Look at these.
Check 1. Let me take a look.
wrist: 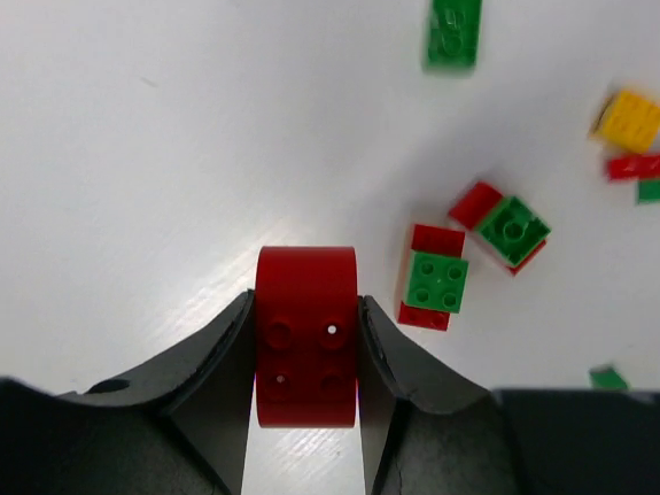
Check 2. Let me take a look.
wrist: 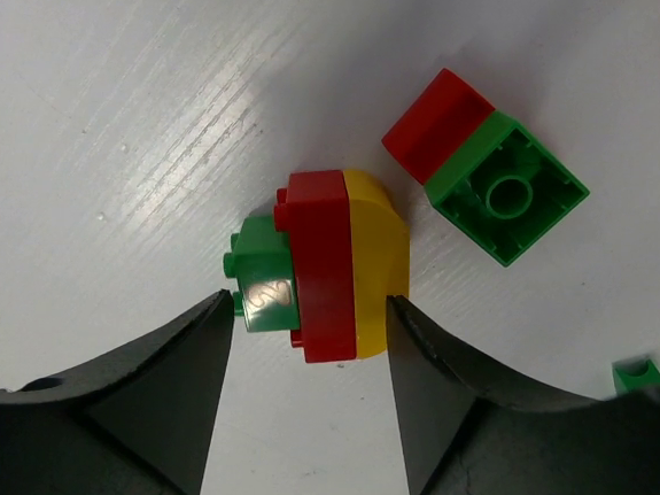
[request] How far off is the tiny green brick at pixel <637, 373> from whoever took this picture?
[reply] 0.203 m
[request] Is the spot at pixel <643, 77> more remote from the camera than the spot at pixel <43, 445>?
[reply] yes
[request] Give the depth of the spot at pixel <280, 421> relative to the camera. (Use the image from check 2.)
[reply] 0.226 m
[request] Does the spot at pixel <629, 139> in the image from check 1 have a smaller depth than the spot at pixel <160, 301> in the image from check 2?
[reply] no
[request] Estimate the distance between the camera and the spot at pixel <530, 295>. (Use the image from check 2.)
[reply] 0.189 m
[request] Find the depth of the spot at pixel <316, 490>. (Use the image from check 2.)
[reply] 0.250 m
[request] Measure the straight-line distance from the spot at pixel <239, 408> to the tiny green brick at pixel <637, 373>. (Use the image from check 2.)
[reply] 0.187 m
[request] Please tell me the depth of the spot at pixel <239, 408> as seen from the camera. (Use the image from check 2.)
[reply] 0.223 m
